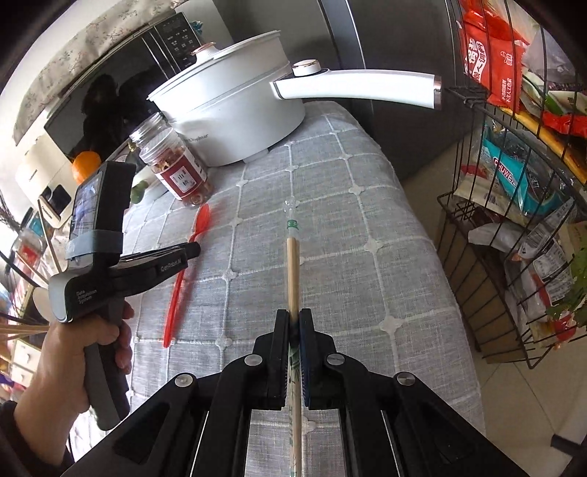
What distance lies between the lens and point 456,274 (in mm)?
326

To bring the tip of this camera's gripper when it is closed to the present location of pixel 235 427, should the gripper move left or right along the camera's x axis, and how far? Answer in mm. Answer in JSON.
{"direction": "left", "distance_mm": 17}

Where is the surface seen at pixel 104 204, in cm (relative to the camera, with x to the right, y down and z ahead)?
(-12.7, -3.6, 10.8)

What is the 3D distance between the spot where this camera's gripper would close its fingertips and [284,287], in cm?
6.9

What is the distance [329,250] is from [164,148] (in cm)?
23.3

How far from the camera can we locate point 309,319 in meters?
0.11

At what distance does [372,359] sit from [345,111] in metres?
0.39

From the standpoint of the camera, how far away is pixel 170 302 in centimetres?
23.1

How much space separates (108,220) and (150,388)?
0.18 m

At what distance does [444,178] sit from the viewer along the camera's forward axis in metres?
0.55

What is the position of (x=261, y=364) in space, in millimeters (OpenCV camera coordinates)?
(-12, 39, 76)

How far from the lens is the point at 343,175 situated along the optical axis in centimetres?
24.1

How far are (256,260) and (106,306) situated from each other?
0.15m

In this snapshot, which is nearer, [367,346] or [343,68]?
[367,346]

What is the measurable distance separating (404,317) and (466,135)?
0.92 m

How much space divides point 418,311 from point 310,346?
0.10m

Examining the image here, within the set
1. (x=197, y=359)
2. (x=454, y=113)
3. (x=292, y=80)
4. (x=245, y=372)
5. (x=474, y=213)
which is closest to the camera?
(x=245, y=372)

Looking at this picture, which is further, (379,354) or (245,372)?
(379,354)

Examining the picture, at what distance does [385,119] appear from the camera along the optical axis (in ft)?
1.28

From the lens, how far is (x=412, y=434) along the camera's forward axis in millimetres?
42

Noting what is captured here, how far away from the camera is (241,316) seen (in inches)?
7.70

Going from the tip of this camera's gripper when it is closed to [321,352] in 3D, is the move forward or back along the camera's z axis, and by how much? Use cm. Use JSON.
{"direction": "back", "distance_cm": 4.4}

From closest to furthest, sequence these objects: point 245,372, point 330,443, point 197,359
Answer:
point 245,372 → point 330,443 → point 197,359

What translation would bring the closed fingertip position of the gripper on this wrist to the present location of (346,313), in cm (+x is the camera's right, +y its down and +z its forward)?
(3.8, 0.6, 3.8)

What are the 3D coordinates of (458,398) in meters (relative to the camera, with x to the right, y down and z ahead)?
(0.112, 0.096, 0.102)

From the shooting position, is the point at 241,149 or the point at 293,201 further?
the point at 241,149

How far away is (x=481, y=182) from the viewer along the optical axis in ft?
0.71
